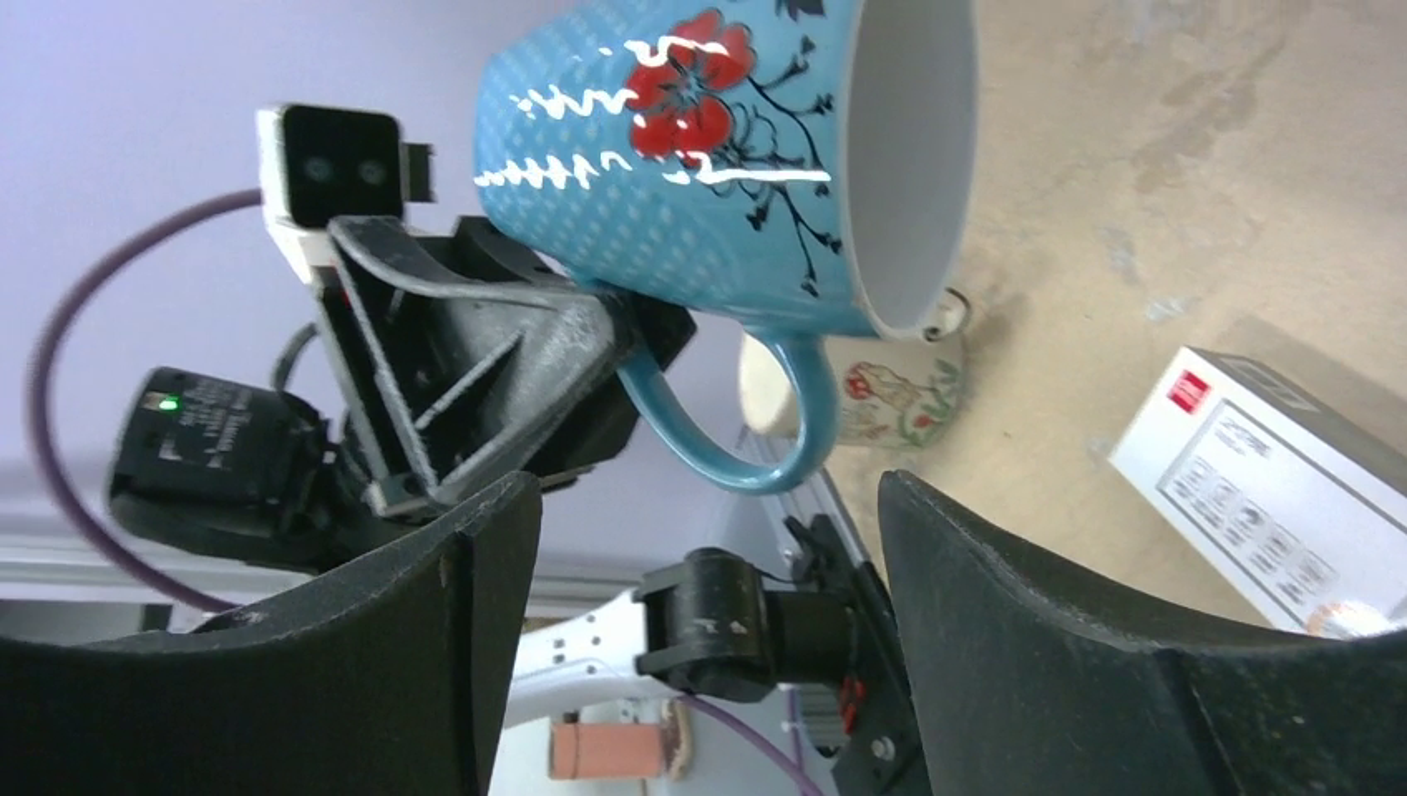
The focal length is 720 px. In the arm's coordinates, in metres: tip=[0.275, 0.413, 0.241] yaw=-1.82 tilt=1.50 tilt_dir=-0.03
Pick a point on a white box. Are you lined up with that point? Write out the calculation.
White box: at (1273, 481)
Where the gripper would land if lowered straight down: (1340, 554)
Error right in the picture ≈ -0.010 m
Error up in the picture ≈ 0.026 m
Picture right, in the arm's axes = (cos(yaw), sin(yaw)) = (cos(-1.82), sin(-1.82)) = (-0.247, -0.969)
Picture up, in the arm's axes = (-sin(yaw), cos(yaw)) = (0.969, -0.247)
Move = error right * picture right + error up * picture up = -0.010 * (-0.247, -0.969) + 0.026 * (0.969, -0.247) = (0.028, 0.003) m
Goal = tip + move = (0.275, 0.413) + (0.028, 0.003) = (0.303, 0.416) m
Distance to move = sqrt(0.028^2 + 0.003^2) = 0.028 m
Lined up (within 0.02 m)? 0.028 >= 0.02, so no
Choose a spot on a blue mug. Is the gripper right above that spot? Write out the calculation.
Blue mug: at (725, 141)
Where the gripper would land if lowered straight down: (1340, 554)
Error right in the picture ≈ 0.050 m, after correcting for the viewing angle (in raw pixels, the point is left of the landing spot)
Error up in the picture ≈ 0.043 m
Picture right, in the arm's axes = (cos(yaw), sin(yaw)) = (cos(-1.82), sin(-1.82)) = (-0.247, -0.969)
Picture up, in the arm's axes = (-sin(yaw), cos(yaw)) = (0.969, -0.247)
Move = error right * picture right + error up * picture up = 0.050 * (-0.247, -0.969) + 0.043 * (0.969, -0.247) = (0.029, -0.059) m
Goal = tip + move = (0.275, 0.413) + (0.029, -0.059) = (0.304, 0.354) m
Distance to move = sqrt(0.029^2 + (-0.059)^2) = 0.066 m
Lined up (within 0.02 m)? 0.066 >= 0.02, so no
